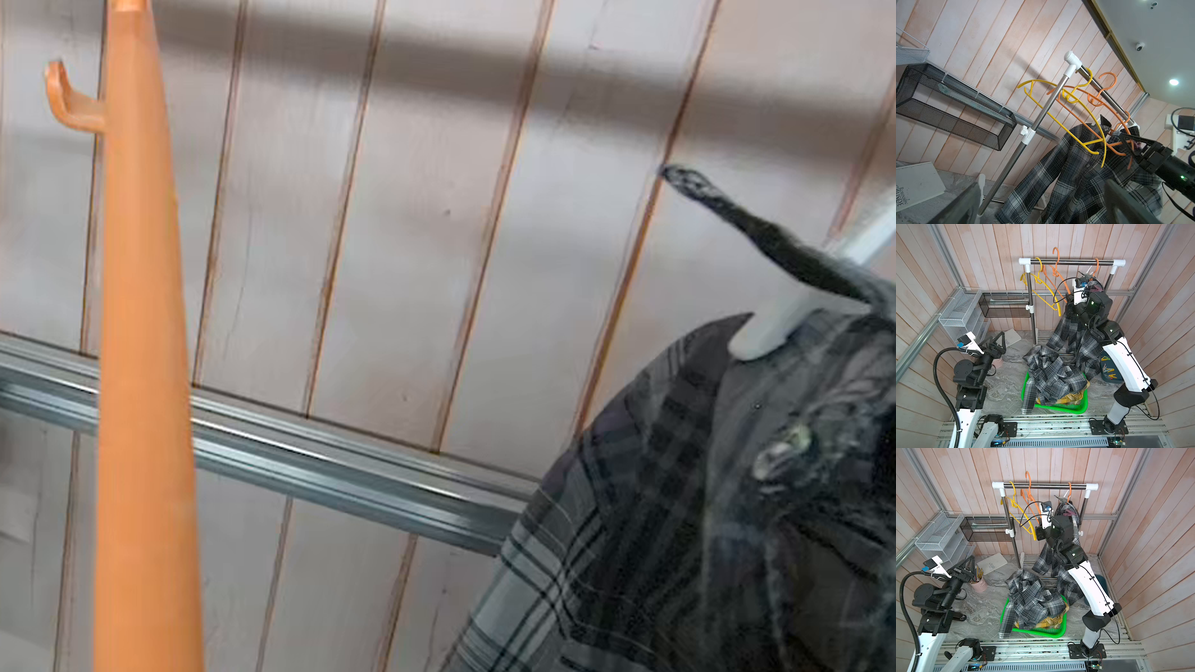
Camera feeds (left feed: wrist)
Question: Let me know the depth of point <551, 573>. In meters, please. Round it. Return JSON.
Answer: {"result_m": 0.40}

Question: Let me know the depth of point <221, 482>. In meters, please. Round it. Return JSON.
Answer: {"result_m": 0.55}

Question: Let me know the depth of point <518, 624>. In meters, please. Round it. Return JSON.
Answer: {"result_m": 0.40}

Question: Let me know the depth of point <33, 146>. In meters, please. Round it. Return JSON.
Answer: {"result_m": 0.46}

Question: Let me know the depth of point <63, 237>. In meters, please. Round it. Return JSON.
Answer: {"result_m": 0.48}

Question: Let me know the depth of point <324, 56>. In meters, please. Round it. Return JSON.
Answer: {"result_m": 0.44}

